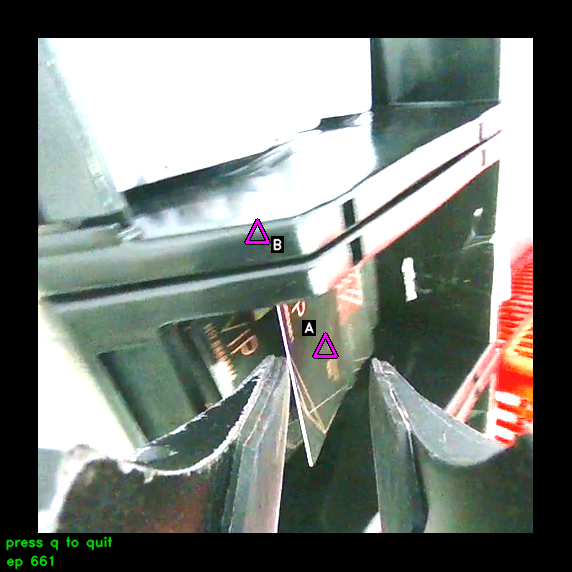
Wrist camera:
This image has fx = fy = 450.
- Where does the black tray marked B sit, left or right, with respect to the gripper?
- left
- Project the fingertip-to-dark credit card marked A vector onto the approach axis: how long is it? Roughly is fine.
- 34 mm
